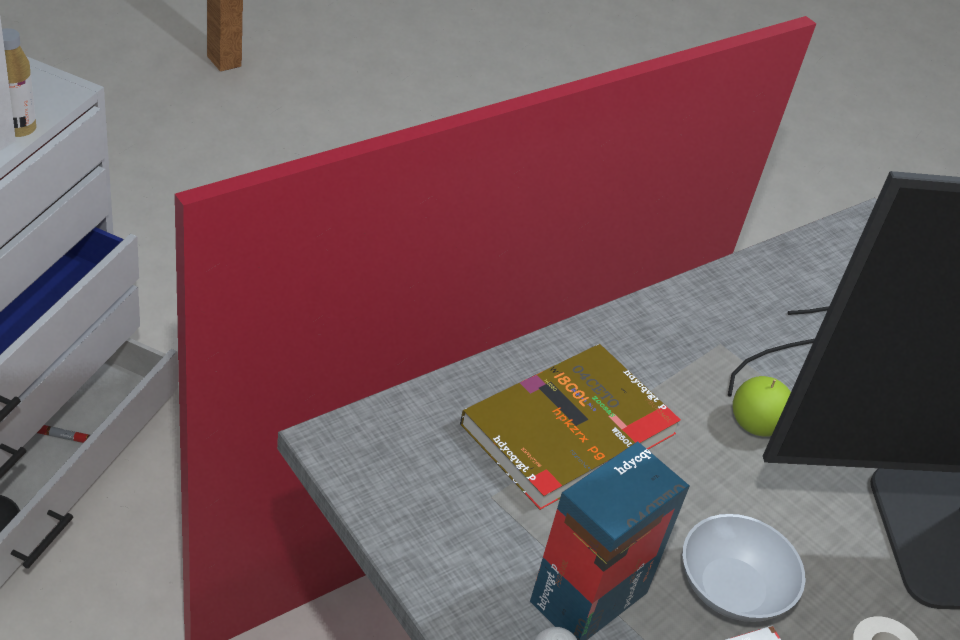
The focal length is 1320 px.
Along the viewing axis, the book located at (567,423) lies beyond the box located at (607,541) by 0.3 m.
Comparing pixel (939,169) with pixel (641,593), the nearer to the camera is pixel (641,593).
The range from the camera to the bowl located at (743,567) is 1.3 m.
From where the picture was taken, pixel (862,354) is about 1.1 m away.
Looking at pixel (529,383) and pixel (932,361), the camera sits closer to pixel (932,361).
